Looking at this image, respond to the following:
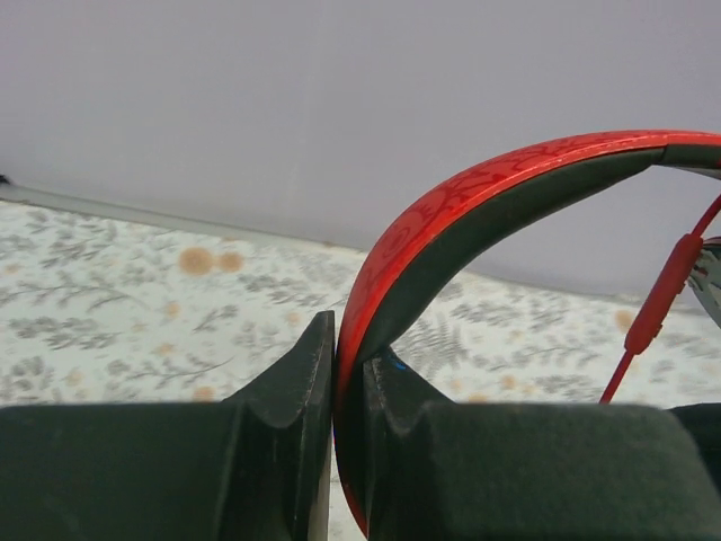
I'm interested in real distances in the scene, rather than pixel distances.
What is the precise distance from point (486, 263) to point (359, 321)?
1.788 ft

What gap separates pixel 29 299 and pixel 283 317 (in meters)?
0.274

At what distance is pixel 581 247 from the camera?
581mm

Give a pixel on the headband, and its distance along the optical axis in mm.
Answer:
(451, 205), 102 mm

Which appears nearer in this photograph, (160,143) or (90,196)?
(160,143)

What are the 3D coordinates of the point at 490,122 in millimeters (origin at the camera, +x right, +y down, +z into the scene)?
(133, -145, 420)

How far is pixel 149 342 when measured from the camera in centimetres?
48.1

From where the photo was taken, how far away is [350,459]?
0.111m

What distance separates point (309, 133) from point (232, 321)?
229 mm

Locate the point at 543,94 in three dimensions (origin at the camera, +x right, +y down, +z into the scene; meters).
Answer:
(0.171, -0.160, 0.389)

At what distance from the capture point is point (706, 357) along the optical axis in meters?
0.651

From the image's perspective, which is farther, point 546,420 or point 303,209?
point 303,209

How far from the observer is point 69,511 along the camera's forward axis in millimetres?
29

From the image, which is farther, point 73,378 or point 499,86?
point 73,378

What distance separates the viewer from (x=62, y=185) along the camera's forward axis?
1.760 feet

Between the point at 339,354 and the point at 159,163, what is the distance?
1.515 feet

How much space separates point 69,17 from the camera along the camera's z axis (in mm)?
354

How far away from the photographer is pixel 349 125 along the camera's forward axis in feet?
1.427
